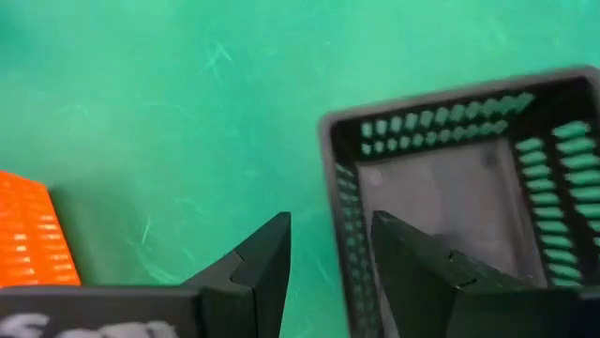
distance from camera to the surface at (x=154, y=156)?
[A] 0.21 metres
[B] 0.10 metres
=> A
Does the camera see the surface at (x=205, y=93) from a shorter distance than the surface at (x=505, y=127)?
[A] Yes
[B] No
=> B
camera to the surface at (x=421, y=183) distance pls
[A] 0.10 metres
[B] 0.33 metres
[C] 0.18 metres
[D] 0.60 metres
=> C
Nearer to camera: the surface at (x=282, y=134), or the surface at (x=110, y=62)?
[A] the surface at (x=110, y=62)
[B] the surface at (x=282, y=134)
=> B
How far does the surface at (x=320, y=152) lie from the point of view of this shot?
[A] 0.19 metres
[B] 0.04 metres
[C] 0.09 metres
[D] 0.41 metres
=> A
